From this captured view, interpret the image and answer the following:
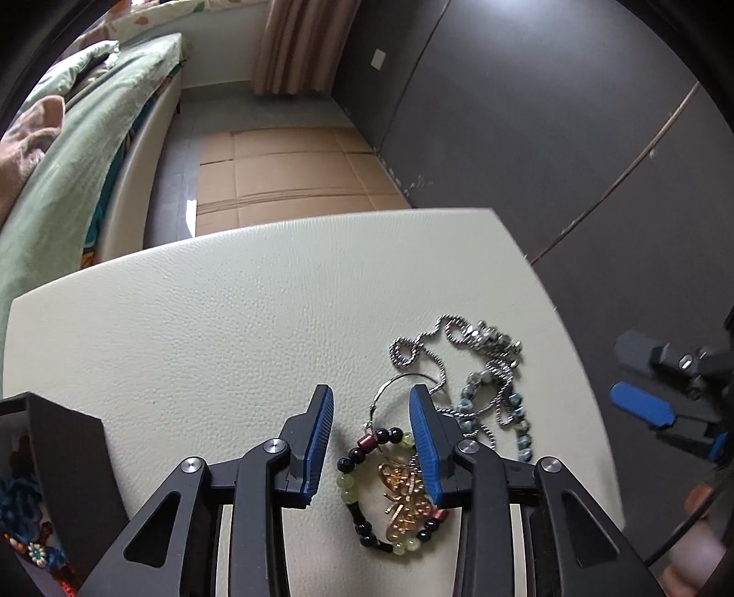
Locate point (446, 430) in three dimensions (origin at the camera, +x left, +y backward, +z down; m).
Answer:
(-0.026, -0.089, 0.038)

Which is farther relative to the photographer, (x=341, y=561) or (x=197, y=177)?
(x=197, y=177)

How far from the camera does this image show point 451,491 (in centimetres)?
6.4

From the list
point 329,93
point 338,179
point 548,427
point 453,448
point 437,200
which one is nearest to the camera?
point 453,448

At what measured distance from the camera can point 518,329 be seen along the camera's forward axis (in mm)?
187

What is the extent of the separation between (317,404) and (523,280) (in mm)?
197

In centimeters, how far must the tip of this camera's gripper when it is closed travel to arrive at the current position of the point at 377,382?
1.3

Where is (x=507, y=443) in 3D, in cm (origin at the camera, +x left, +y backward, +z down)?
(-8.5, -14.7, 7.6)

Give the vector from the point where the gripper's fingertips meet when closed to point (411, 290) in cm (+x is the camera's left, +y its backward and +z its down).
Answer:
(-2.7, -4.3, -5.3)

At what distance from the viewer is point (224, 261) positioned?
14.5cm

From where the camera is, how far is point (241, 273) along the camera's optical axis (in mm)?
145

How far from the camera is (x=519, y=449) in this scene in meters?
0.147

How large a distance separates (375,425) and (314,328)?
0.058 meters

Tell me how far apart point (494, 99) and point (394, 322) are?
27.27 inches

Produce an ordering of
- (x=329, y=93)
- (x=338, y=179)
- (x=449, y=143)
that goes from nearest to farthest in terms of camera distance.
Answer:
(x=449, y=143) < (x=338, y=179) < (x=329, y=93)

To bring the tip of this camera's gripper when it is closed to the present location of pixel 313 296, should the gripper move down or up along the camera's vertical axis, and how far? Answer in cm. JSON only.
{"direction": "up", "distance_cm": 4.7}

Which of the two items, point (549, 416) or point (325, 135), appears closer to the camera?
point (549, 416)

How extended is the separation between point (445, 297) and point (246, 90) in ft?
5.483

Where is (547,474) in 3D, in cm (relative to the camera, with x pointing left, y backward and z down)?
(-5.1, -6.0, 4.4)

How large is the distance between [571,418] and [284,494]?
210mm

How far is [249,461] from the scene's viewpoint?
67mm

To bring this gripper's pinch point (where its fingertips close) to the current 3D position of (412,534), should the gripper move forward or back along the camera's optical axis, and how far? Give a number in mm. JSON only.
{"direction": "back", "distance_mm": 22}

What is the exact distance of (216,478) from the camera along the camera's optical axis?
0.205ft

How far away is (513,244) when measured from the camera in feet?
0.755

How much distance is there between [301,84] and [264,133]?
0.462 meters

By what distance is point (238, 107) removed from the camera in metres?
0.959

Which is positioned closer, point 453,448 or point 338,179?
point 453,448
